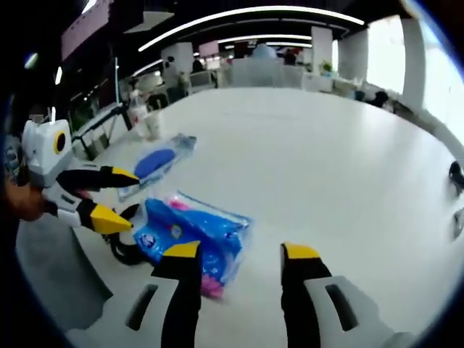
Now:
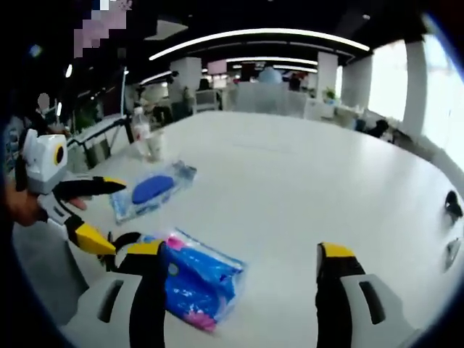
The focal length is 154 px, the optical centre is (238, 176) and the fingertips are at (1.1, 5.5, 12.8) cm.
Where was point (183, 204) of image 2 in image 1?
[185, 171]
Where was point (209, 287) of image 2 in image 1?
[213, 244]
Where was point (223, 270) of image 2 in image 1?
[229, 227]
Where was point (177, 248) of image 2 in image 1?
[181, 210]
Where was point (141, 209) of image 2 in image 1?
[142, 183]
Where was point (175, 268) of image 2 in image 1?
[178, 230]
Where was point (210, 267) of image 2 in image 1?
[216, 226]
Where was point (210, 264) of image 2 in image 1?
[215, 222]
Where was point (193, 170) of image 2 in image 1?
[193, 139]
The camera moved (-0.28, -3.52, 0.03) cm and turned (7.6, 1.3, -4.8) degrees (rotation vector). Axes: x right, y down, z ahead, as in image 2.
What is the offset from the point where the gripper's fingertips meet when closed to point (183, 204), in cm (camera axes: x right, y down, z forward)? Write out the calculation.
Match in image 1: (185, 171)
Lens distortion: too large to triangulate
Depth ≈ 28.6 cm
Right of the camera ≈ -10.9 cm
Down from the camera ≈ 5.5 cm
Offset = (right, down, depth) - fingertips = (-10.9, 5.5, 28.6) - (1.1, 5.5, 12.8) = (-12.0, 0.0, 15.8) cm
Between the fingers? no
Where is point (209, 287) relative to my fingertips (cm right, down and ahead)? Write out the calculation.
Match in image 1: (213, 244)
Lens distortion: too large to triangulate
Depth ≈ 13.4 cm
Right of the camera ≈ -3.3 cm
Down from the camera ≈ 12.1 cm
Offset = (right, down, depth) - fingertips = (-3.3, 12.1, 13.4) - (1.1, 5.5, 12.8) = (-4.4, 6.6, 0.6) cm
Between the fingers? no
